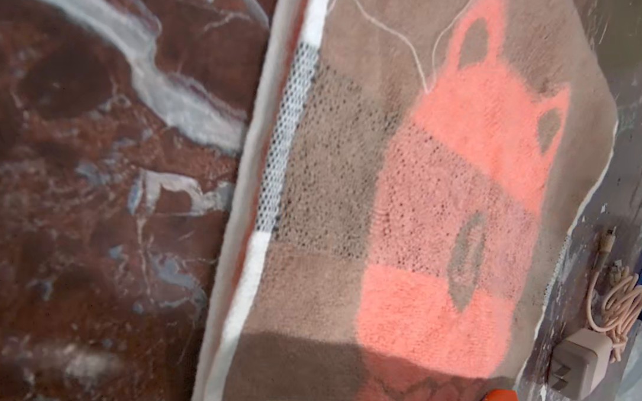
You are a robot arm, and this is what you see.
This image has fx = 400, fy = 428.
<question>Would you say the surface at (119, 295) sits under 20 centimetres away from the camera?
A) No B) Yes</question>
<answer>B)</answer>
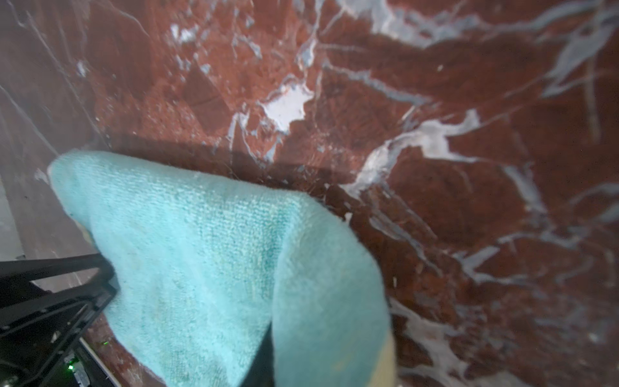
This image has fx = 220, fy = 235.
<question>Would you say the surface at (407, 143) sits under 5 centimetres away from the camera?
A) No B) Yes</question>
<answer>A)</answer>
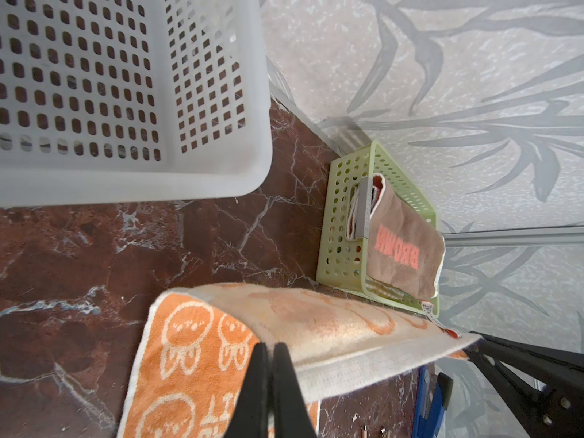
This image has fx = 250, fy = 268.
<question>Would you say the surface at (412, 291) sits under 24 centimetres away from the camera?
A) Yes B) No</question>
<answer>B)</answer>
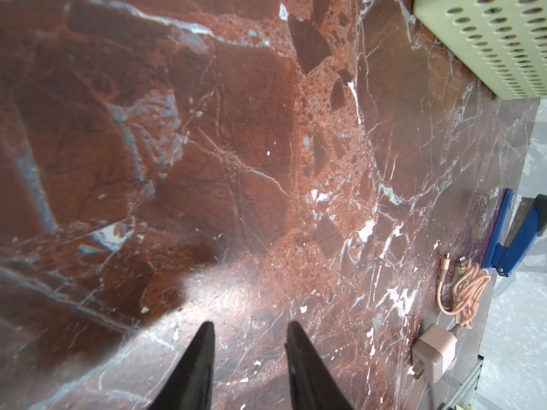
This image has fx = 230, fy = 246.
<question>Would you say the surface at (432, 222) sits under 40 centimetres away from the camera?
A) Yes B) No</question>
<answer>A)</answer>
